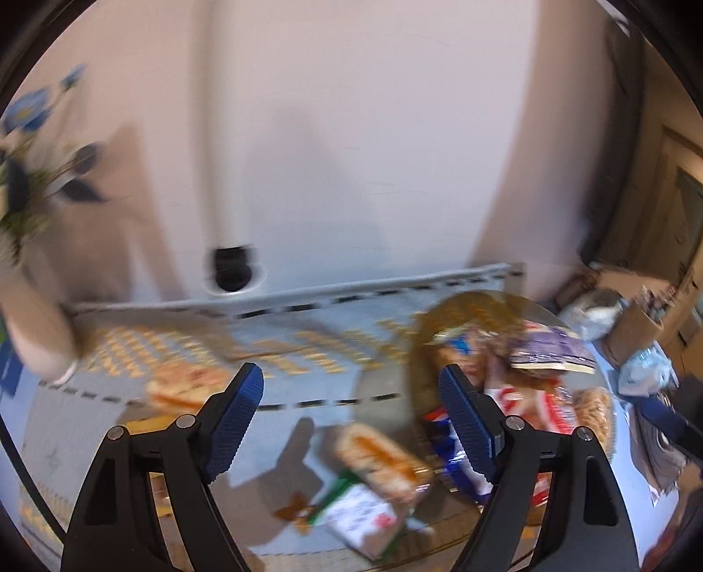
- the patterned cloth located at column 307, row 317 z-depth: 22.9 centimetres.
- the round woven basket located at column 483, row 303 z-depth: 30.9 centimetres.
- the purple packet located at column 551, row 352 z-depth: 20.9 centimetres.
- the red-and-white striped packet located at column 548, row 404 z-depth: 16.2 centimetres.
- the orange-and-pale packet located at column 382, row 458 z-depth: 17.6 centimetres.
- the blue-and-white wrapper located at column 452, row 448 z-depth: 17.3 centimetres.
